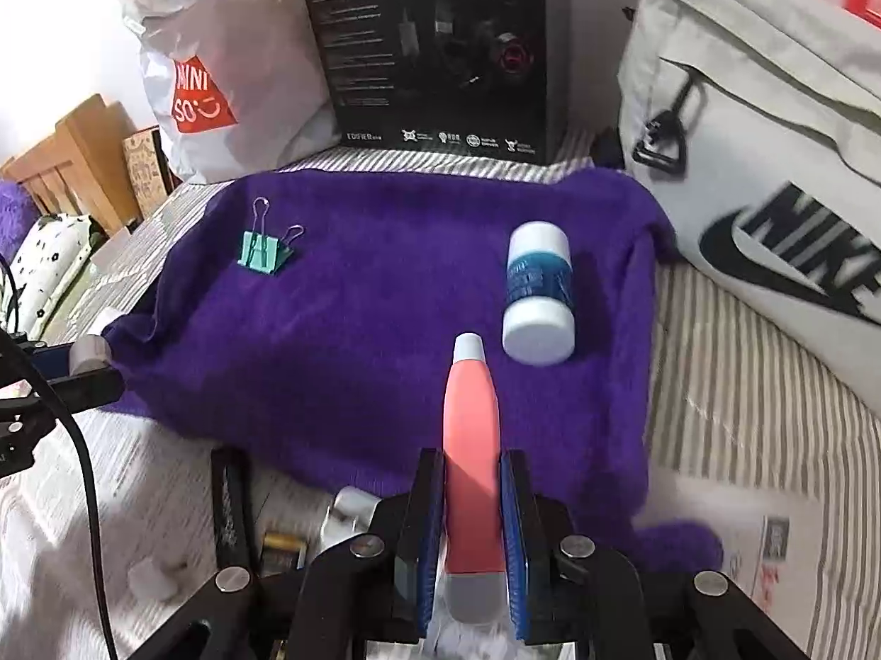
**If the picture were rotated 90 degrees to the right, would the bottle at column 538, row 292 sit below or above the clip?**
below

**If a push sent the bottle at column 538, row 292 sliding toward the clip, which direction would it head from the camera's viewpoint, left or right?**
left

